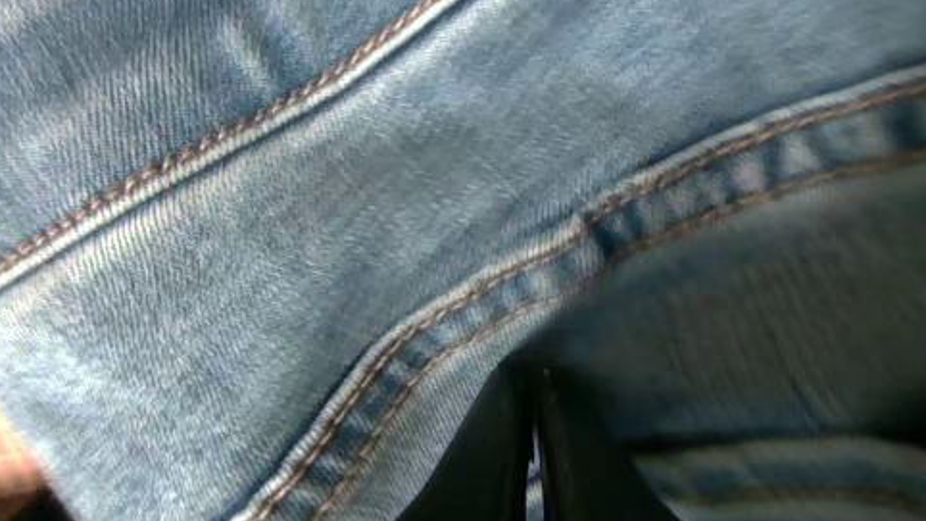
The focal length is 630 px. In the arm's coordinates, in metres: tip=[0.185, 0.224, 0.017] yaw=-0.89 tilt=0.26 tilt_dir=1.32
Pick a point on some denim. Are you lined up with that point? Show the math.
Denim: pixel (671, 41)
Going straight down, the gripper lands at: (552, 314)
Offset right in the image ~ 0.019 m
Offset up in the image ~ 0.053 m
Image right, in the arm's axes = (cos(yaw), sin(yaw)) = (cos(-0.89), sin(-0.89)) = (0.629, -0.777)
Image up, in the arm's axes = (-sin(yaw), cos(yaw)) = (0.777, 0.629)
Move = offset right * image right + offset up * image up = 0.019 * (0.629, -0.777) + 0.053 * (0.777, 0.629) = (0.053, 0.019) m
Goal = tip + move = (0.185, 0.224) + (0.053, 0.019) = (0.238, 0.243) m
Length of the move = sqrt(0.053**2 + 0.019**2) = 0.056 m
Lined up (within 0.02 m)? 0.056 >= 0.02, so no
